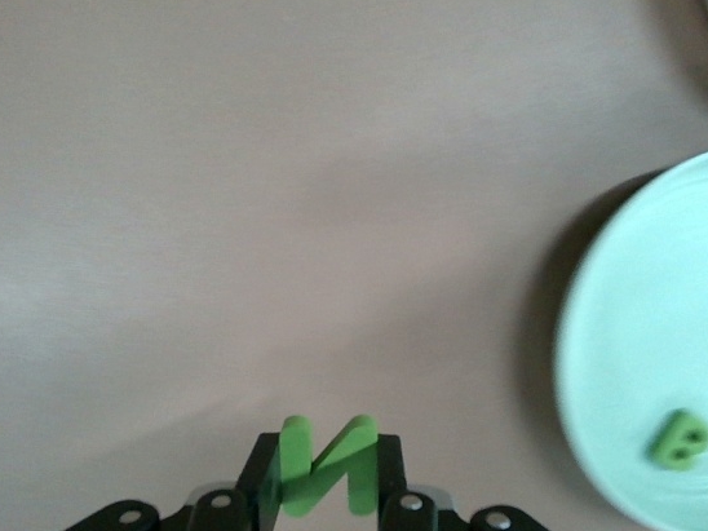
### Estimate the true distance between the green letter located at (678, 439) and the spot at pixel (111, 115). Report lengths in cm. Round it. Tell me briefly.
About 32 cm apart.

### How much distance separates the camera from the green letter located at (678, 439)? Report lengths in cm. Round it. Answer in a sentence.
Its depth is about 25 cm.

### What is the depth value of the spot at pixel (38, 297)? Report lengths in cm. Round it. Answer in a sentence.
I'd say 22 cm.

